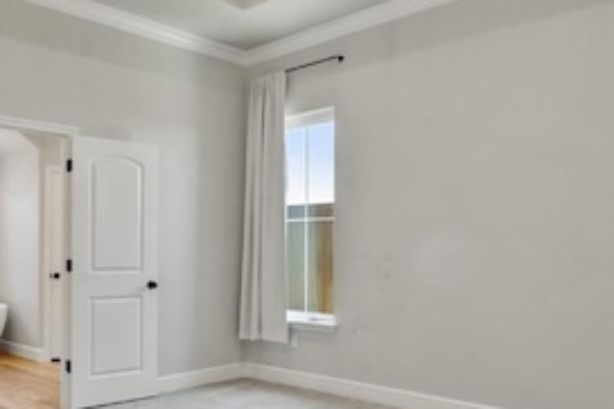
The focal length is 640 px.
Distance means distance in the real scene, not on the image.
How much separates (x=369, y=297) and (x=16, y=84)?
2974mm

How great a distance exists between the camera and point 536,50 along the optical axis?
4206mm

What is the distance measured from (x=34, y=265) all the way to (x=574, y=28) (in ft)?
19.0

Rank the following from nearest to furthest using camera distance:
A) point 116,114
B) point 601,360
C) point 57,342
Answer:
1. point 601,360
2. point 116,114
3. point 57,342

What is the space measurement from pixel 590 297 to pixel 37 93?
3.87 m

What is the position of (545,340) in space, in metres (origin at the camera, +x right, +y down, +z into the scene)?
(1.47, 0.85, 4.03)

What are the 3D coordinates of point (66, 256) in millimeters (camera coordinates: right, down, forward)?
(-1809, 395, 4651)

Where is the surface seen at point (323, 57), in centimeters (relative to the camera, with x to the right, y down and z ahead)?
(12, -119, 538)

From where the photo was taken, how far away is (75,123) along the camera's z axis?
4710 millimetres

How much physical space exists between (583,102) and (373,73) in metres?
1.60

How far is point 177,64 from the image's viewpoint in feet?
17.9

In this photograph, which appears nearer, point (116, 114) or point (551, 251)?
point (551, 251)

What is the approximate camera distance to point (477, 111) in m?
4.45

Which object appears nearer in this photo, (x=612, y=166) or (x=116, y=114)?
(x=612, y=166)

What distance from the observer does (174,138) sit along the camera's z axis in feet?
17.7

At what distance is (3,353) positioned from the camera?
7.18 metres

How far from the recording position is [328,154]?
5.40m

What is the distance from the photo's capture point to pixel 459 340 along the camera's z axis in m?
4.41

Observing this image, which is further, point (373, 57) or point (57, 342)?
point (57, 342)

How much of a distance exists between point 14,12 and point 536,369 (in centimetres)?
418

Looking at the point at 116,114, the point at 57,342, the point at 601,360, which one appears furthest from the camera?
the point at 57,342

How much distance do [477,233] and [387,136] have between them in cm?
105

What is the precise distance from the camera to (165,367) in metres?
5.17
